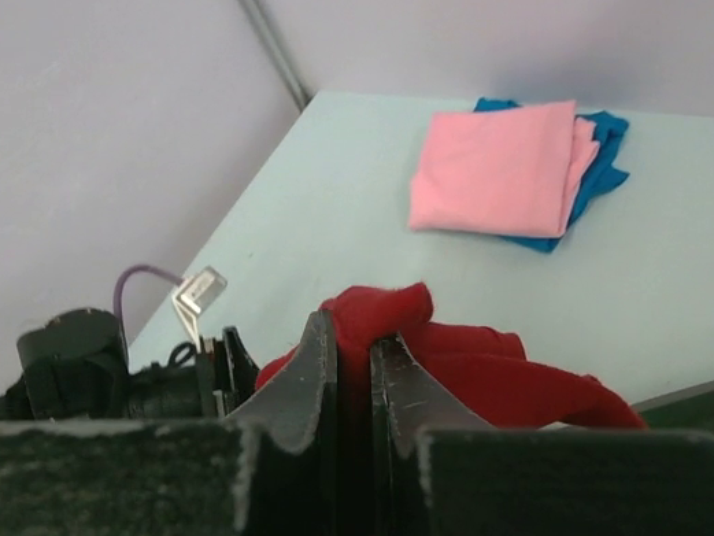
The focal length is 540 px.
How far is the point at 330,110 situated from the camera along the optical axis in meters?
1.001

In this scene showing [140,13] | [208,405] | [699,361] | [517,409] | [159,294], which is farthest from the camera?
[159,294]

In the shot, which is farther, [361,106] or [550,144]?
[361,106]

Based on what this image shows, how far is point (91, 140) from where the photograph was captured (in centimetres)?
78.0

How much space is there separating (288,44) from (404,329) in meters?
0.968

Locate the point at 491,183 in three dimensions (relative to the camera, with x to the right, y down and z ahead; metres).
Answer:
(0.169, -0.109, 0.685)

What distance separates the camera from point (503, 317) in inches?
24.92

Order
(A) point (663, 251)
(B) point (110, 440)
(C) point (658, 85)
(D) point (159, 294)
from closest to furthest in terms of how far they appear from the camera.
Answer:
(B) point (110, 440), (A) point (663, 251), (C) point (658, 85), (D) point (159, 294)

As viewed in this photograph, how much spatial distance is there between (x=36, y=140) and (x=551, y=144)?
674mm

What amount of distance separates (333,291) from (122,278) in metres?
0.356

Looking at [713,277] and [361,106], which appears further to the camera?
[361,106]

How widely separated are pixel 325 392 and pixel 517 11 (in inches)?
29.22

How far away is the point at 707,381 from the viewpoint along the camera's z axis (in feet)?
1.649

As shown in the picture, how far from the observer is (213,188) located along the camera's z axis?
38.48 inches

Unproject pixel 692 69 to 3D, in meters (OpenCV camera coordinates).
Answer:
(0.410, -0.243, 0.651)

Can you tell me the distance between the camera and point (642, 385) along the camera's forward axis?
0.536 m

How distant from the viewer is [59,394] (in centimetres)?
39.3

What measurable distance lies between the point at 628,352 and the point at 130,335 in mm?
745

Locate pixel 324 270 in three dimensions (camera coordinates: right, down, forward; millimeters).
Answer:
(-48, 2, 780)

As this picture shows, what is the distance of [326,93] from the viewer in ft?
3.400

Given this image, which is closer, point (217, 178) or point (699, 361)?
point (699, 361)

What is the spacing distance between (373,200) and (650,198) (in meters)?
0.374

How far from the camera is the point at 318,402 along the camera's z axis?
87mm
